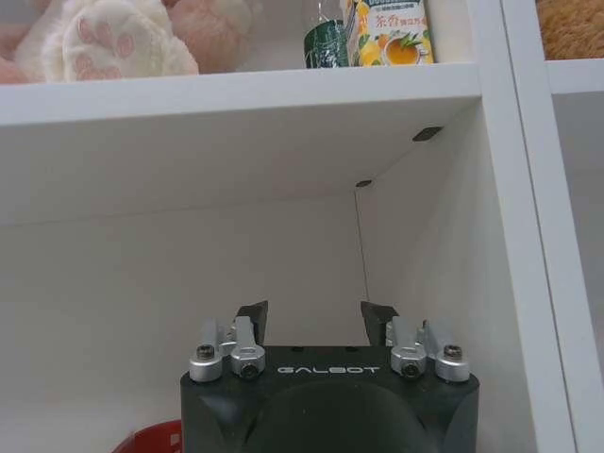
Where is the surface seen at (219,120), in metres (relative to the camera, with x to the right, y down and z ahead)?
(-0.036, -0.051, 0.172)

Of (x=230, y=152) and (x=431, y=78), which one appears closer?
(x=431, y=78)

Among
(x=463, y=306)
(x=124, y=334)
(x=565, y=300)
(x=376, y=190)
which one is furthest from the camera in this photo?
(x=124, y=334)

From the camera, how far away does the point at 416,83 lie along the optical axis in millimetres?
174

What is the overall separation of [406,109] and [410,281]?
147 millimetres

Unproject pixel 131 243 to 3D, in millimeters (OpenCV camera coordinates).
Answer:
(-171, 15, 381)

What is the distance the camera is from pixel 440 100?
0.586 ft

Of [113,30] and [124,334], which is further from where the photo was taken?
[124,334]

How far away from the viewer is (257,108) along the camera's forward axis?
0.165 m

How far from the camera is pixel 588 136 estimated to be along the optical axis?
26.8 cm

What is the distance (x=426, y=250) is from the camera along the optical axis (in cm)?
25.5

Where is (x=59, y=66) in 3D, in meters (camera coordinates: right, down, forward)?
(-0.116, -0.080, 0.179)

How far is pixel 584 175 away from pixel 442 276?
0.343 m

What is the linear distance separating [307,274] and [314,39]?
22.7cm

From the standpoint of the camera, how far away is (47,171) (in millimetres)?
215

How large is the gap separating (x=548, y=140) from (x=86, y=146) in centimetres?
23.0

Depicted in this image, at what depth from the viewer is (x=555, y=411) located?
16.6 cm

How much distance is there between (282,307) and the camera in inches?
15.42

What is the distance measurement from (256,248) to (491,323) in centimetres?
25.3

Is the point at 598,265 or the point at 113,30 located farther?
the point at 598,265

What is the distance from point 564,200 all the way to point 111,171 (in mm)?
251

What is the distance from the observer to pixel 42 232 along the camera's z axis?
0.372 metres

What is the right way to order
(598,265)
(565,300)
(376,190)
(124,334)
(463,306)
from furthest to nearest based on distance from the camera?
1. (598,265)
2. (124,334)
3. (376,190)
4. (463,306)
5. (565,300)
